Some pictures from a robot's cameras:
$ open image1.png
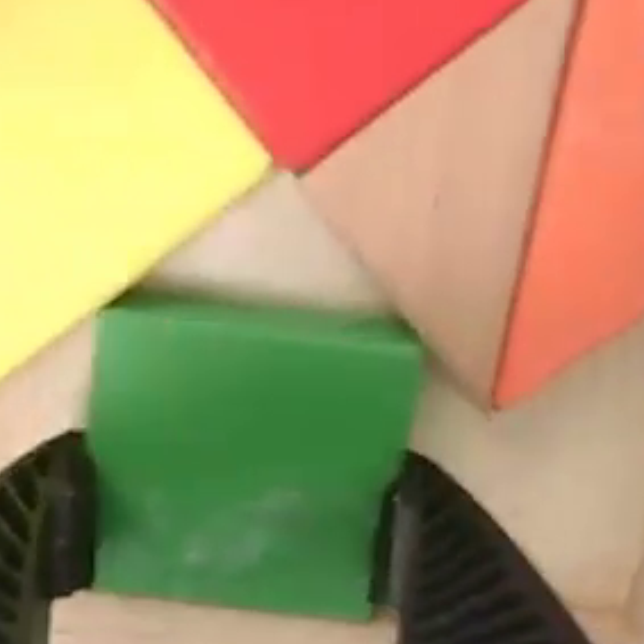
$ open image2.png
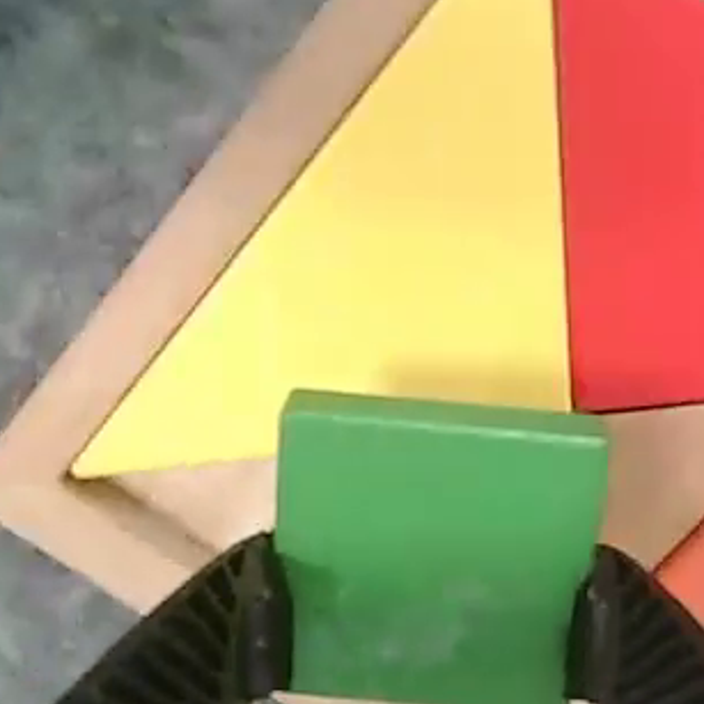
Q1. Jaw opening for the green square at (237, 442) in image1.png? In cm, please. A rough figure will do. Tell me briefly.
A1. Something like 4cm.

